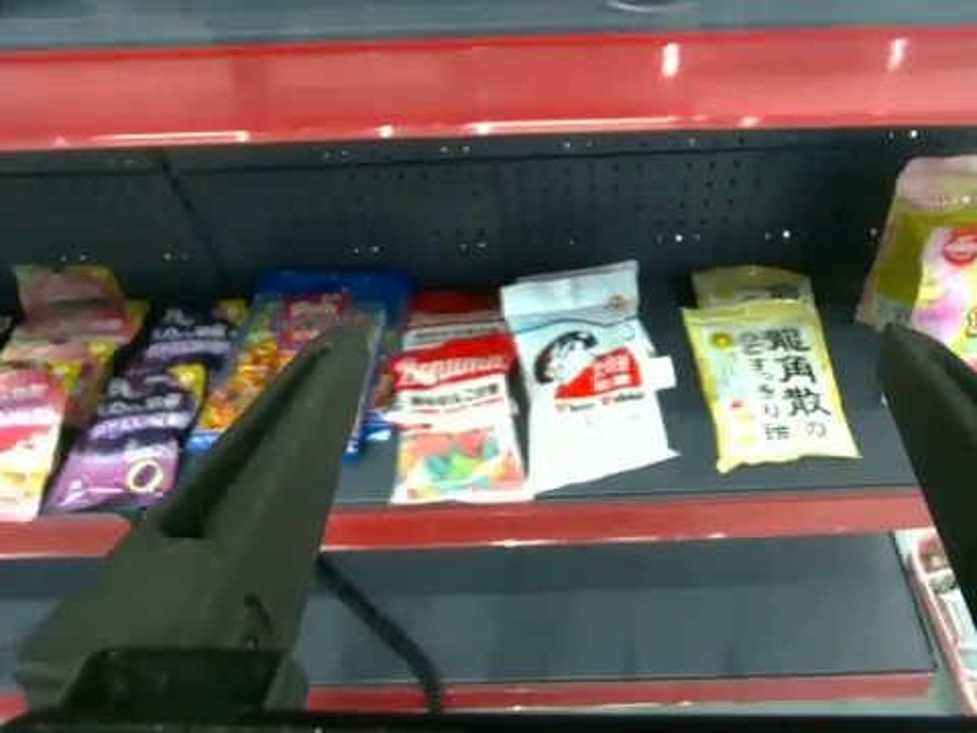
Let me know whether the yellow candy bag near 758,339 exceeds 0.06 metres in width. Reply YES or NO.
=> YES
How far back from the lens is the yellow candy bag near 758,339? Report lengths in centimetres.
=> 68.8 centimetres
